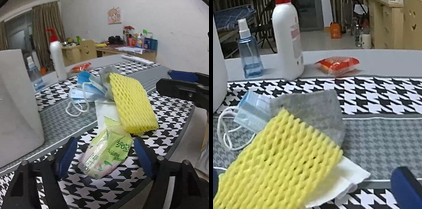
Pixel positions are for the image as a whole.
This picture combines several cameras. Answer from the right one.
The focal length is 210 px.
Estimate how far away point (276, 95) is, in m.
0.363
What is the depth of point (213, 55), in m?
0.315
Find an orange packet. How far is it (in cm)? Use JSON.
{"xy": [338, 64], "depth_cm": 38.3}
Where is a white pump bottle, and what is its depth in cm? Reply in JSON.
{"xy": [287, 39], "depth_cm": 36.0}
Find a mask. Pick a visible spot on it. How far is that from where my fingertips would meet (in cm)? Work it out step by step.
Where the fingertips would meet: at (305, 165), depth: about 12.9 cm
Mask: at (249, 114), depth: about 21.0 cm
Forward = object depth - fingertip depth = 21.0 - 12.9 = 8.1 cm
Right of the fingertips: about -5.7 cm
Down from the fingertips: about -2.9 cm
Distance = sqrt(forward^2 + right^2 + down^2) = sqrt(8.1^2 + (-5.7)^2 + (-2.9)^2) = 10.3 cm
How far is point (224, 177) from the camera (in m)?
0.159
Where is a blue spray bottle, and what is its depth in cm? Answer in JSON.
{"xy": [249, 49], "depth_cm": 41.5}
